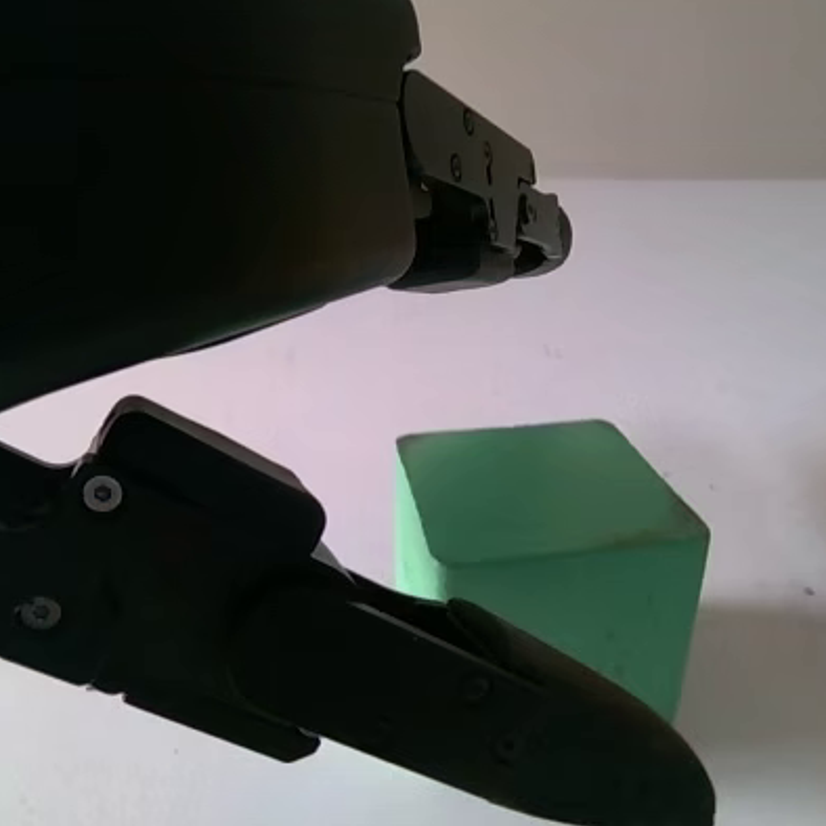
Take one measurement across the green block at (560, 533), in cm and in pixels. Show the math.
Actual size: about 6.0 cm
Endpoints: (396, 452), (696, 601)
Size in pixels = sqrt((696 - 396)^2 + (601 - 452)^2) = 335 px
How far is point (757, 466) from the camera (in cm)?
23.8
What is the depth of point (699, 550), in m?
0.14
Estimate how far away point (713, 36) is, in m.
0.50
